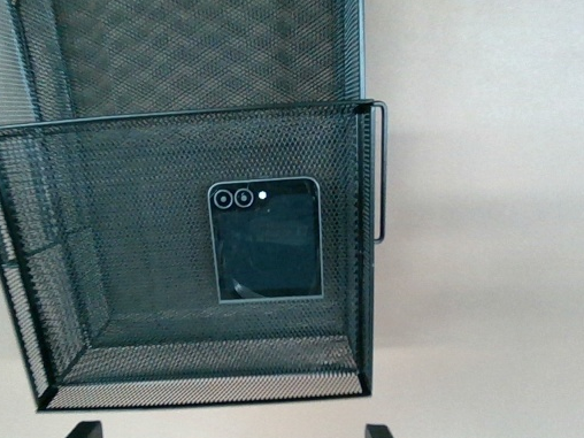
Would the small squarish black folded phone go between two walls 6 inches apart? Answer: yes
